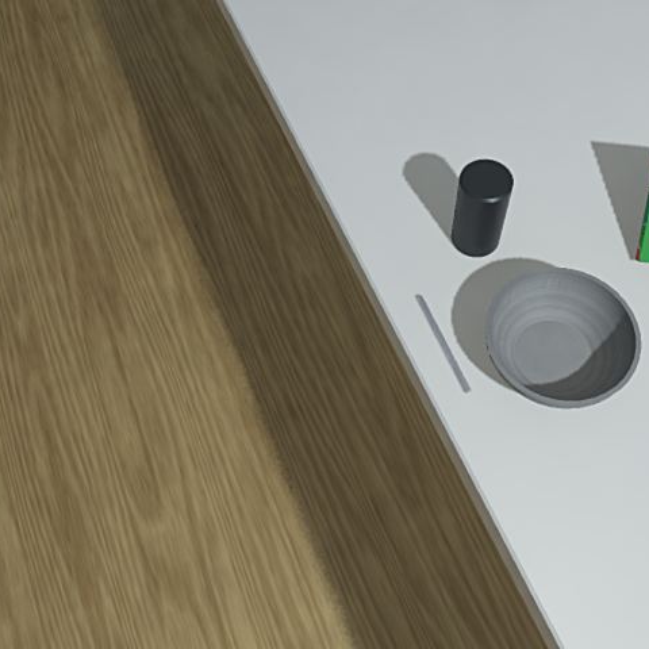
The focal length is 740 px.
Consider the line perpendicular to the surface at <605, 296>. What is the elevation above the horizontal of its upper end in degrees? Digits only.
17

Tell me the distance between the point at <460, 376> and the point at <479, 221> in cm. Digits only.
10

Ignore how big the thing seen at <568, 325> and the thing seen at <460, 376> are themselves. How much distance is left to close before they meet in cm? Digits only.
2

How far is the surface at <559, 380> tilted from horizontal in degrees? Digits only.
0

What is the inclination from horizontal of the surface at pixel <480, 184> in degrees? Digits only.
0

